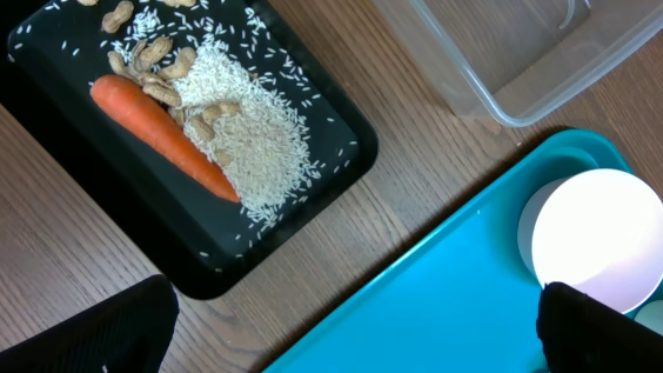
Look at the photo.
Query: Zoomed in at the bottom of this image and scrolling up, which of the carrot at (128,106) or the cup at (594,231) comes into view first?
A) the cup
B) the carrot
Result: A
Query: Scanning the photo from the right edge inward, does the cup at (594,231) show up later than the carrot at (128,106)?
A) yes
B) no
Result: B
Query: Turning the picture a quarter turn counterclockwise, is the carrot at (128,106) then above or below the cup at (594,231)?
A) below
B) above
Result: A
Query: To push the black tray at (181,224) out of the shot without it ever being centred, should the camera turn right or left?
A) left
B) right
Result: B
